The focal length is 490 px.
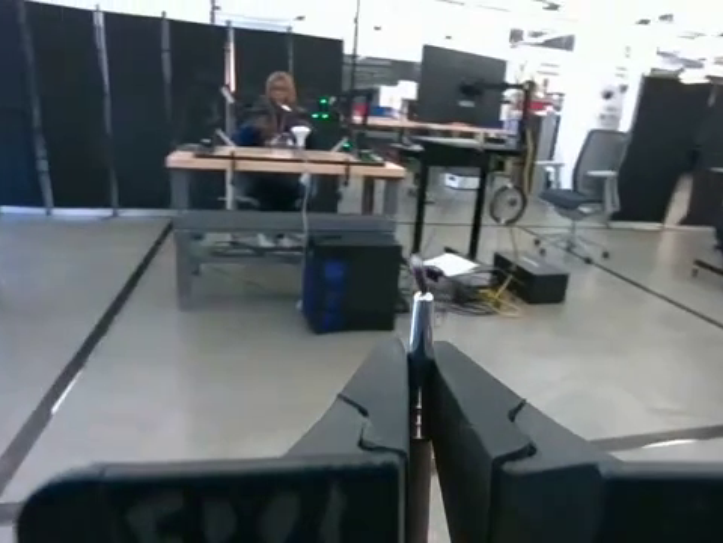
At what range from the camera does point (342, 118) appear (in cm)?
310.1

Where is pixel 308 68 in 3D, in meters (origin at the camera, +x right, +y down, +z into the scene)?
(-0.459, -1.756, 4.252)

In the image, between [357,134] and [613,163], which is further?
[613,163]

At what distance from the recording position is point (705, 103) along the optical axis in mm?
4144

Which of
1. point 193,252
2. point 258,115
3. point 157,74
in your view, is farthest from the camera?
point 157,74

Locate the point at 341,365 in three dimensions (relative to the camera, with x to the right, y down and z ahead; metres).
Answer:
(-0.089, 0.423, 2.192)

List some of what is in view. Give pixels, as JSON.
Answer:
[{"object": "thin brush", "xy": [417, 326]}]

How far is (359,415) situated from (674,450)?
2146 millimetres

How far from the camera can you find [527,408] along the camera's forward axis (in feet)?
0.237

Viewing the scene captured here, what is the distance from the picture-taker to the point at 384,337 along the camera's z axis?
2.503 m

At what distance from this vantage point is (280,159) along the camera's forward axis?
8.226 feet

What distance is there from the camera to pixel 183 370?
2075 millimetres

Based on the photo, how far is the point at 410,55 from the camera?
4728 millimetres

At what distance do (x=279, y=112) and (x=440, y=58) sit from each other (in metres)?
0.998

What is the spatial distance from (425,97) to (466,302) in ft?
4.065

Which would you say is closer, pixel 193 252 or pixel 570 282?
pixel 193 252

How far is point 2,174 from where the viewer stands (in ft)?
13.216

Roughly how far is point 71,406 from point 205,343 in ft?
2.078
